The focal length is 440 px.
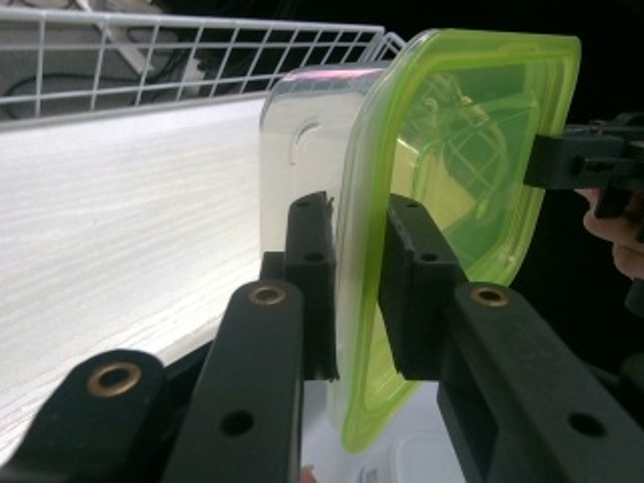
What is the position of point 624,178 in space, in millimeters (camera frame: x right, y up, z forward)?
(139, 29, 198)

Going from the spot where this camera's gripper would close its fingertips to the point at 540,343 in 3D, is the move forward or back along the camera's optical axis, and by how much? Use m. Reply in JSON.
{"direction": "back", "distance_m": 0.042}

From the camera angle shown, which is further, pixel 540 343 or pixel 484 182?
pixel 484 182

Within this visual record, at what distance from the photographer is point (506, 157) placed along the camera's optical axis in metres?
0.199

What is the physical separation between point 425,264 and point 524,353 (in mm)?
25

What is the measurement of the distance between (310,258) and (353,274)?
0.021 metres

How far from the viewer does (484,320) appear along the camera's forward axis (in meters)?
0.072

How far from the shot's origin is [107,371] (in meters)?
0.061

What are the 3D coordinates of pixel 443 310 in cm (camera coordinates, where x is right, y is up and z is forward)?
(2.3, -1.3, 8.4)

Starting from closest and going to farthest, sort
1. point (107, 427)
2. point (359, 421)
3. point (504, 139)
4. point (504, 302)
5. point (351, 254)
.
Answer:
point (107, 427) < point (504, 302) < point (351, 254) < point (359, 421) < point (504, 139)

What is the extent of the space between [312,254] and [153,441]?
4.4cm

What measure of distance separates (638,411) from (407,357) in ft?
0.133

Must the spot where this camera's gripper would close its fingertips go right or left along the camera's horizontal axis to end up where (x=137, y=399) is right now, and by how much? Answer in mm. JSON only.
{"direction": "left", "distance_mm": 29}

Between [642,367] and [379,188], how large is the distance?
0.194 ft

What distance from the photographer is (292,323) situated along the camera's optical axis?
0.230 ft

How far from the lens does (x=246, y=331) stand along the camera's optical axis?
0.068m

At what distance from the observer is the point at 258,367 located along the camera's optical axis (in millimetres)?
61

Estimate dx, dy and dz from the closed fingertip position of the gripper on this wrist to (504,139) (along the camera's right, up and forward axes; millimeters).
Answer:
(76, 41, 86)

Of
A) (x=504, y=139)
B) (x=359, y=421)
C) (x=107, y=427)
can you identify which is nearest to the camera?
(x=107, y=427)

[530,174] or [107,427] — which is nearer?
[107,427]

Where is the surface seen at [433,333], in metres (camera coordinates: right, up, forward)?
(0.022, -0.018, 0.088)

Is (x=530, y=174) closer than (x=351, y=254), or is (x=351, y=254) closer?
(x=351, y=254)

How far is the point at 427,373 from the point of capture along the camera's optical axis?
3.62 inches

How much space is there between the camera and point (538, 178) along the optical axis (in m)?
0.198

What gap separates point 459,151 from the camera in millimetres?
190

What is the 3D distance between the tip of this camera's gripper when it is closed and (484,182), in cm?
12.1

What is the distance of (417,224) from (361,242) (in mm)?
14
